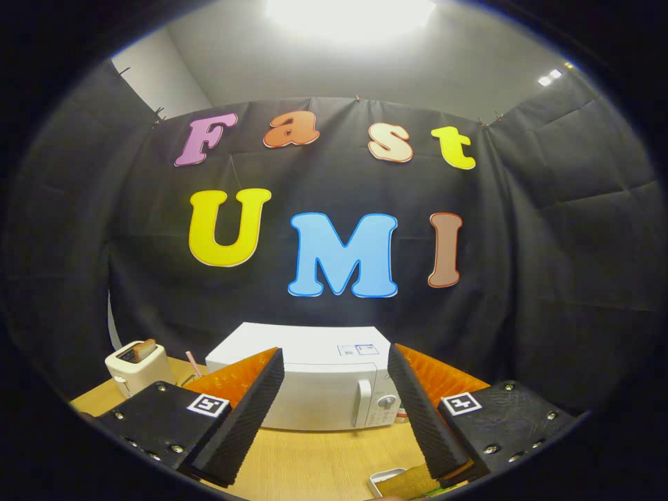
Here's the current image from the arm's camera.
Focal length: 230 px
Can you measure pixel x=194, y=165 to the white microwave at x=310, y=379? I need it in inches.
About 37.0 inches, straight-line.
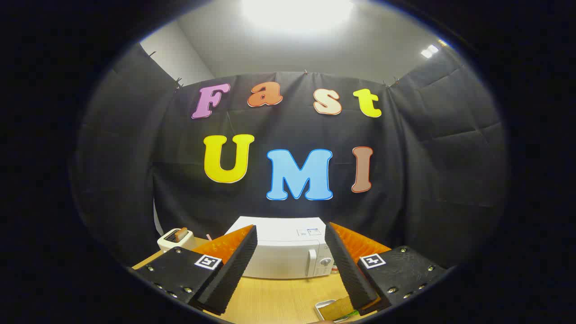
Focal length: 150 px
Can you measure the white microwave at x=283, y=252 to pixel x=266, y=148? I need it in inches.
About 22.6 inches, straight-line.
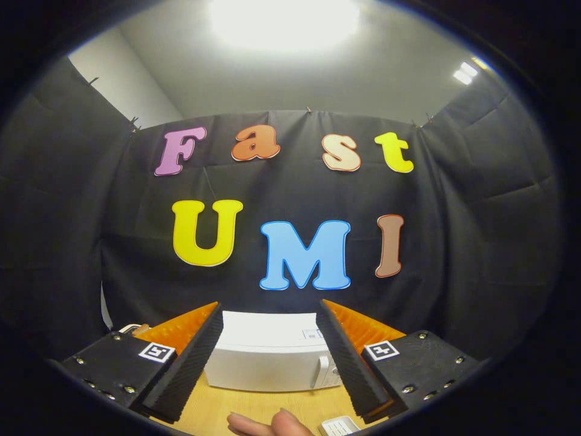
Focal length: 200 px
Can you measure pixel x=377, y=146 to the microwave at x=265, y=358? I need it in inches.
About 42.6 inches, straight-line.
